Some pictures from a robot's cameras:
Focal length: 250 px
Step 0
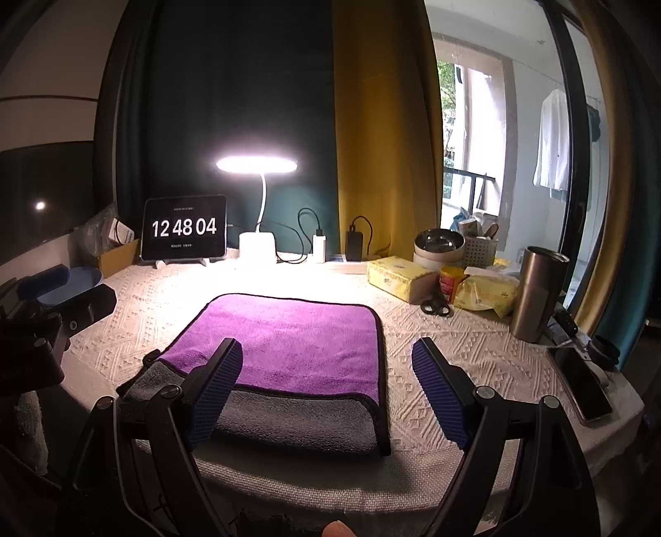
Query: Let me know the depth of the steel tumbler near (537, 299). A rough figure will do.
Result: 304 mm
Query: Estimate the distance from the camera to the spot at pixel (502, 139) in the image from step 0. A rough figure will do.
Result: 1693 mm
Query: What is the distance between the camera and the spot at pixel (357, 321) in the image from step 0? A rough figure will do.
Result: 405 mm
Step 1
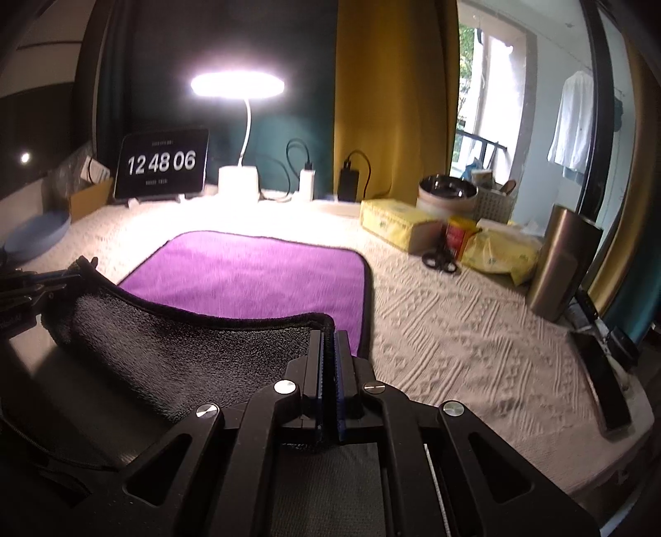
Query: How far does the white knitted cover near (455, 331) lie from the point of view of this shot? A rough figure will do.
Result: 242 mm
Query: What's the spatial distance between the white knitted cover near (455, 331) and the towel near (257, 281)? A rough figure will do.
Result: 226 mm
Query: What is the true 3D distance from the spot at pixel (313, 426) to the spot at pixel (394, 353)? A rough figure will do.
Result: 165 mm
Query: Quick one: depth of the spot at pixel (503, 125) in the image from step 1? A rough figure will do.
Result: 1633 mm
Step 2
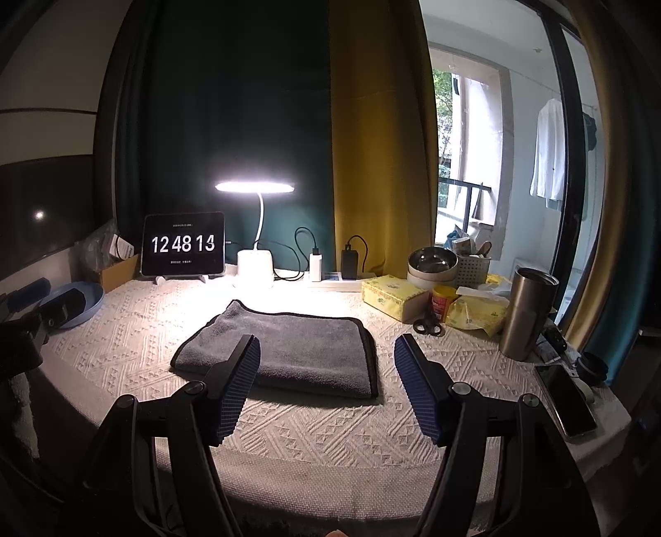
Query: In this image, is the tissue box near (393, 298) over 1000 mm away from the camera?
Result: no
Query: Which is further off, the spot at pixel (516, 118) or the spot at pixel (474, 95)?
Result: the spot at pixel (474, 95)
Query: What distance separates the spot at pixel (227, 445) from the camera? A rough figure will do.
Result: 216 mm
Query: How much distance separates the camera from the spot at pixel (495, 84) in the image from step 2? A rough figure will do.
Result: 1528 mm
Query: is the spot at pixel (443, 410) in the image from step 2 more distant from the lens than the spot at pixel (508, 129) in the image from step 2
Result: no
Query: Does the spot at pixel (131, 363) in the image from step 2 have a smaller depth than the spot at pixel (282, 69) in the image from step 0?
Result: yes
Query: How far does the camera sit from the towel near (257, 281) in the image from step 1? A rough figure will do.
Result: 281 mm
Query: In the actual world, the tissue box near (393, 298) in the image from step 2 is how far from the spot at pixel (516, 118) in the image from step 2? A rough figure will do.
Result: 2436 mm
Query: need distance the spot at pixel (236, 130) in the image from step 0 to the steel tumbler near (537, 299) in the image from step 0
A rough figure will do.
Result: 767 mm
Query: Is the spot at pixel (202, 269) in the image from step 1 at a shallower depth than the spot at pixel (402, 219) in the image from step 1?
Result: yes
